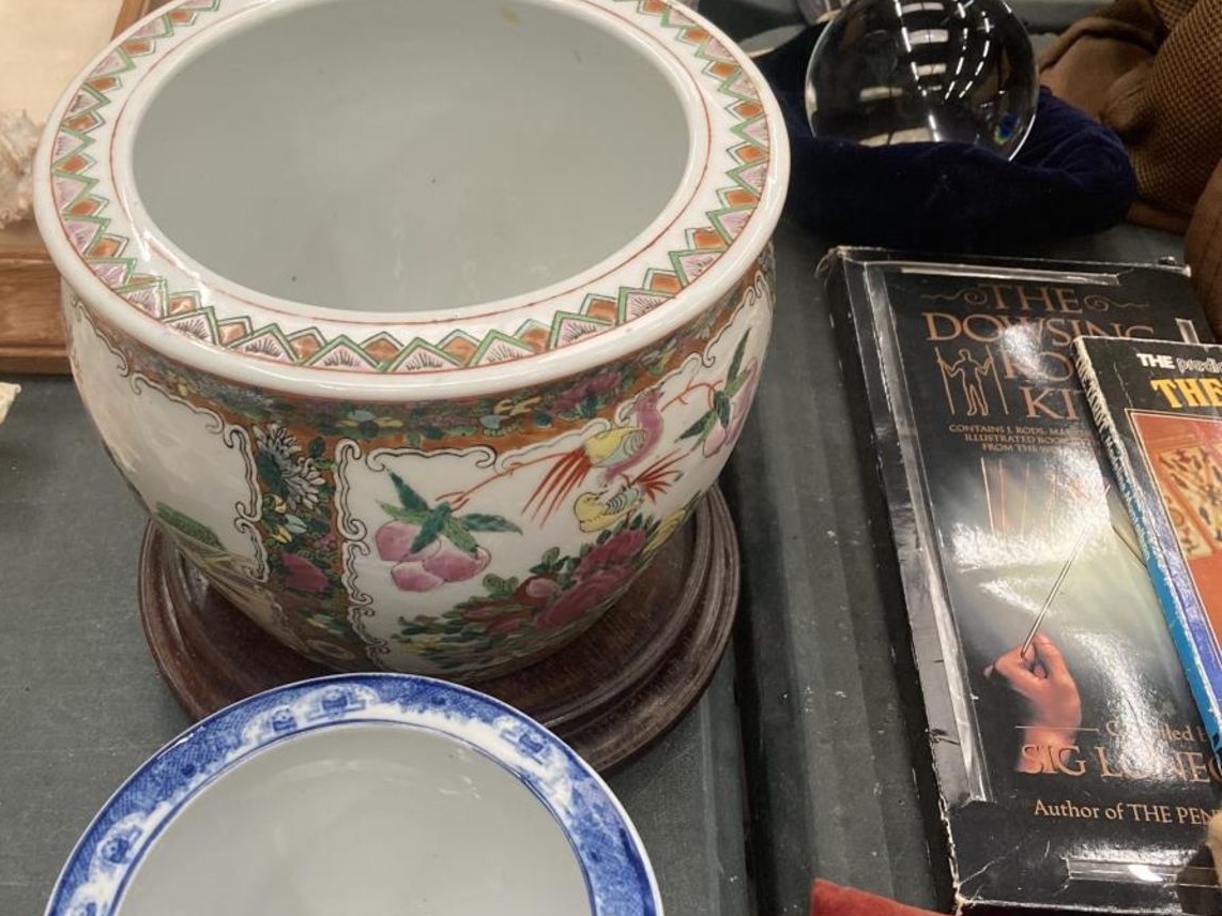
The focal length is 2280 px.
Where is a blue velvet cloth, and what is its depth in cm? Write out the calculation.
Position in the image: (947, 173)
Edge pixels: (787, 123), (1124, 214)
Apparent size = sqrt((1124 - 787)^2 + (214 - 123)^2) = 349 px
True size ≈ 13.5 cm
Distance from the camera = focal length * true size / apparent size = 2280 * 13.5 / 349 = 88.2 cm
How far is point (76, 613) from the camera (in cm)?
80.7
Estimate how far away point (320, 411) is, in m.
0.62
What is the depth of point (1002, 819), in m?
0.70
